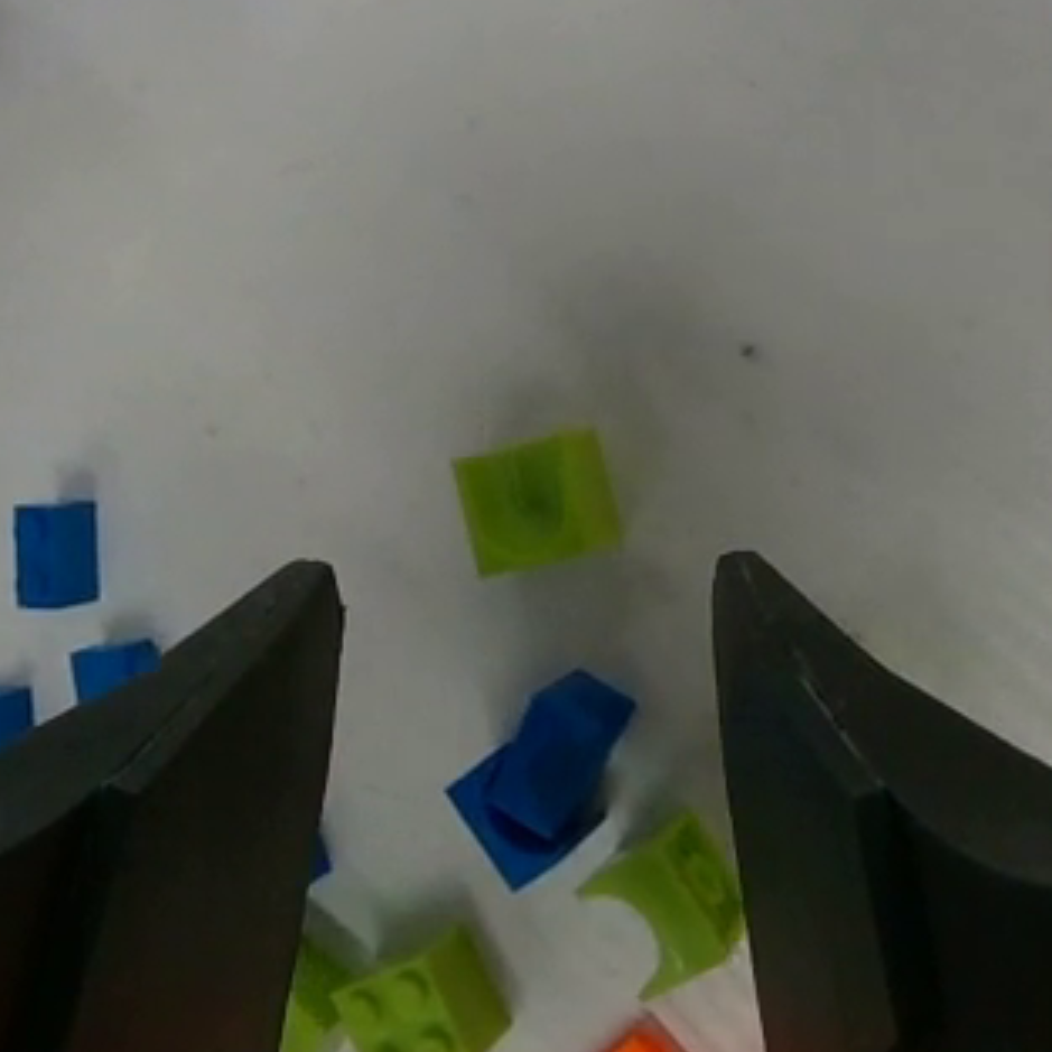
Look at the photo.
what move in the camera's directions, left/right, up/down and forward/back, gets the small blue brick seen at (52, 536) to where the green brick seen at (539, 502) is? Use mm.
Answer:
right 74 millimetres, up 7 millimetres, back 28 millimetres
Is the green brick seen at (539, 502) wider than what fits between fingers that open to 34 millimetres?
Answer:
nope
